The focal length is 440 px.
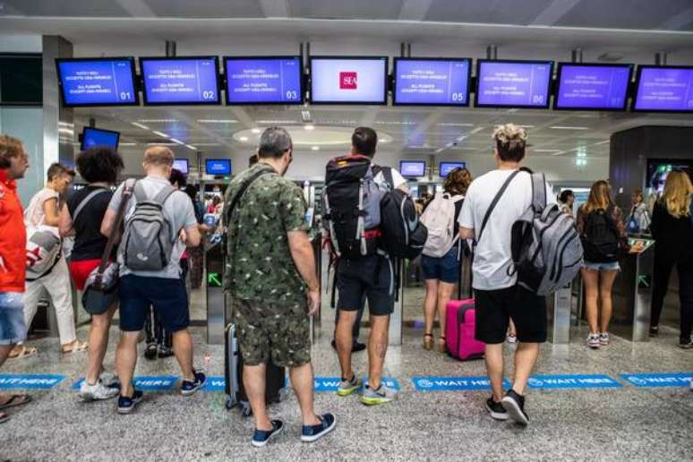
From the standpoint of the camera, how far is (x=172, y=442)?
7.35ft

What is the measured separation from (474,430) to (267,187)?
1.69m

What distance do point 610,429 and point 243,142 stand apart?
12.1 metres

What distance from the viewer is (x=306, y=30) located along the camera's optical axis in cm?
456

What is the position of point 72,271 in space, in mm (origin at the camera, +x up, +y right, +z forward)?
(-248, -1664, 2707)

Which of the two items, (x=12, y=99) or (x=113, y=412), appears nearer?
(x=113, y=412)

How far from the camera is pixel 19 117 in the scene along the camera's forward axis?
470 cm

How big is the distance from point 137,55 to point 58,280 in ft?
10.5

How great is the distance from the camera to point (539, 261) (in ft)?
7.37

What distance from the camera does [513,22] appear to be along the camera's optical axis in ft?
14.2

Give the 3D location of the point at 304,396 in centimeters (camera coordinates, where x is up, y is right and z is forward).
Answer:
(-81, -20, 218)

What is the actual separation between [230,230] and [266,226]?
0.20 meters

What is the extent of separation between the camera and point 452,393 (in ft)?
9.39

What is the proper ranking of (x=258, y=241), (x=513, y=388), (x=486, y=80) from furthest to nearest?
1. (x=486, y=80)
2. (x=513, y=388)
3. (x=258, y=241)

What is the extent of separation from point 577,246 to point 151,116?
856 centimetres

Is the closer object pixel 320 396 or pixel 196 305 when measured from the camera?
pixel 320 396

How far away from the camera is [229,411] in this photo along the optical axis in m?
2.58

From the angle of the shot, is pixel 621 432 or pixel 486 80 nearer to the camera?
pixel 621 432

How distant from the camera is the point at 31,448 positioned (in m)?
2.18

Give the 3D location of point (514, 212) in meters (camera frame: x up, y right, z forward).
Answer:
(0.10, 0.89, 2.36)

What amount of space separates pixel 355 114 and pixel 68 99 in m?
4.96

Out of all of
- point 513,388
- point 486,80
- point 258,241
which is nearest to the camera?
point 258,241

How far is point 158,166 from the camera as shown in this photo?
2.56m
